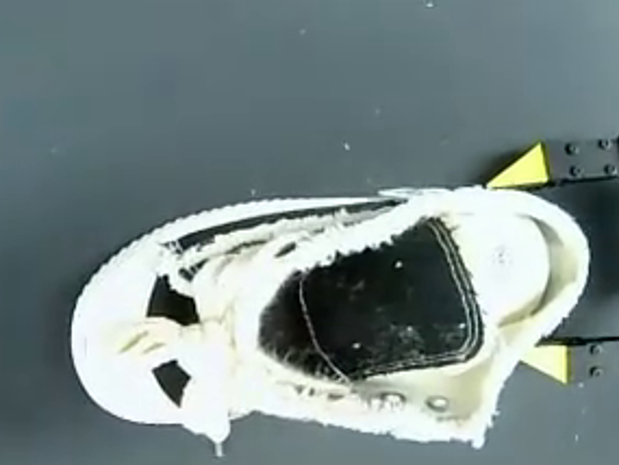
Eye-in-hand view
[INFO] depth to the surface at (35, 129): 22.7 centimeters
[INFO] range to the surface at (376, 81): 25.3 centimeters
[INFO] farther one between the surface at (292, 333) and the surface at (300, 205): the surface at (300, 205)
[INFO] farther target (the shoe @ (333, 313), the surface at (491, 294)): the surface at (491, 294)
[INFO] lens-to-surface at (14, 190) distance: 22.3 centimeters
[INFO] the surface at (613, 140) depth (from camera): 20.8 centimeters
